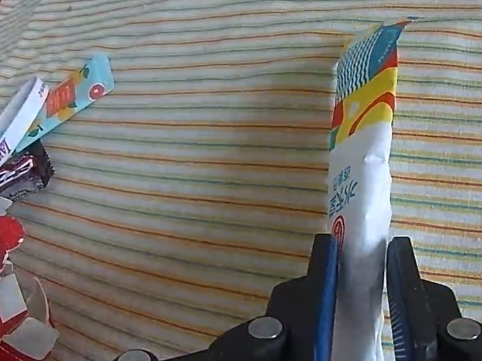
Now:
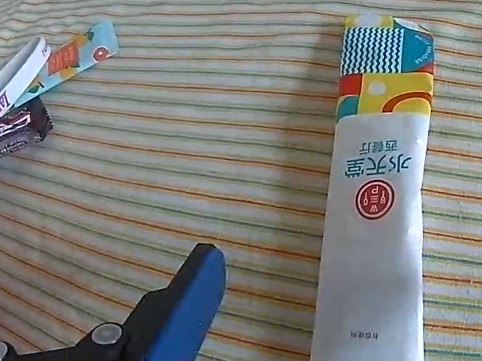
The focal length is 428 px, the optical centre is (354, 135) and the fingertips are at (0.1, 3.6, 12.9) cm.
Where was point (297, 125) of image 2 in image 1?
[298, 162]
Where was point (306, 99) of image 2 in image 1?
[307, 131]
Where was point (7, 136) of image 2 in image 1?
[11, 184]
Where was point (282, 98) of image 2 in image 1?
[281, 132]
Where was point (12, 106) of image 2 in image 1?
[14, 152]
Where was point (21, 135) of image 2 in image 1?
[24, 183]
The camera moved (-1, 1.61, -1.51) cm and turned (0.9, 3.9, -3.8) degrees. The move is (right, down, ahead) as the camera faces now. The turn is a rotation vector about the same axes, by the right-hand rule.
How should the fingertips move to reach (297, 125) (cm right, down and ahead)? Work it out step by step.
Match in image 1: (298, 162)
Lens distortion: small
Without the rotation = (298, 162) rotated by (-0.9, -3.9, 3.8) degrees = (266, 164)
Shift in y = 164 - 125 = 39 px
Pixels from centre = 164 - 135 = 29 px
Depth = (focal length × move down - pixels from centre × move ahead) / shift = (428 × 1.61 - 29 × (-1.51)) / 39 = (689.08 - (-43.79)) / 39 = 732.87 / 39 = 18.8 cm
Right of the camera = (x - centre x) × depth / focal length = (297 - 354) × 18.8 / 428 = -2.5 cm
Down from the camera = (y - centre y) × depth / focal length = (125 - 135) × 18.8 / 428 = -0.4 cm
Offset = (right, down, depth) - fingertips = (-2.5, -0.4, 18.8) - (0.1, 3.6, 12.9) = (-2.6, -4.0, 5.9) cm
Between the fingers? no
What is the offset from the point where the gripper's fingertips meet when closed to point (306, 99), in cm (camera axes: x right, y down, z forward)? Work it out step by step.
Match in image 1: (307, 131)
Lens distortion: small
Without the rotation = (307, 131) rotated by (-0.9, -3.9, 3.8) degrees = (277, 134)
Shift in y = 134 - 99 = 35 px
Pixels from centre = 134 - 135 = -1 px
Depth = (focal length × move down - pixels from centre × move ahead) / shift = (428 × 1.61 - (-1) × (-1.51)) / 35 = (689.08 - 1.51) / 35 = 687.57 / 35 = 19.6 cm
Right of the camera = (x - centre x) × depth / focal length = (306 - 354) × 19.6 / 428 = -2.2 cm
Down from the camera = (y - centre y) × depth / focal length = (99 - 135) × 19.6 / 428 = -1.6 cm
Offset = (right, down, depth) - fingertips = (-2.2, -1.6, 19.6) - (0.1, 3.6, 12.9) = (-2.3, -5.2, 6.7) cm
Between the fingers? no
